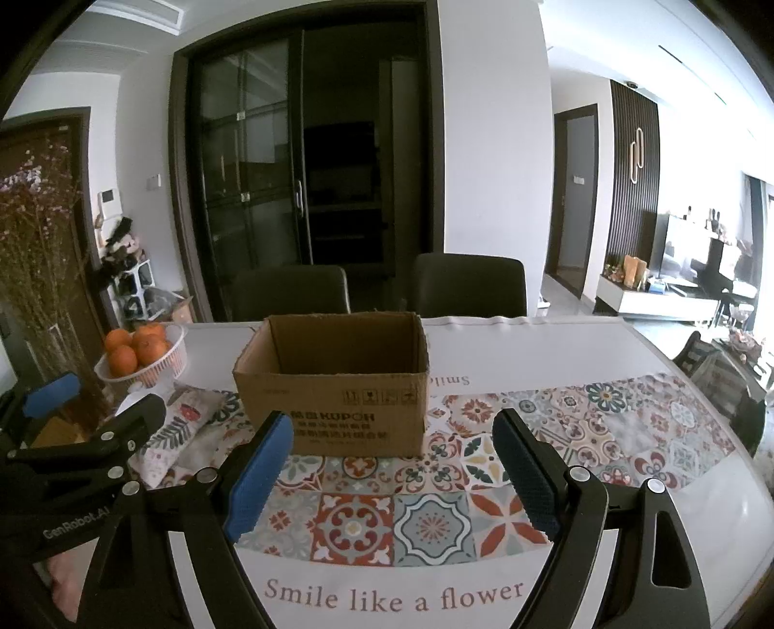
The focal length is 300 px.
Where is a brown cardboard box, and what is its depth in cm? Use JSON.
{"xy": [348, 376], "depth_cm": 30.7}
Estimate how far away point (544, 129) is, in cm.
112.6
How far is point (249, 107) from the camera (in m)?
1.154
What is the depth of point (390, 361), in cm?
46.9
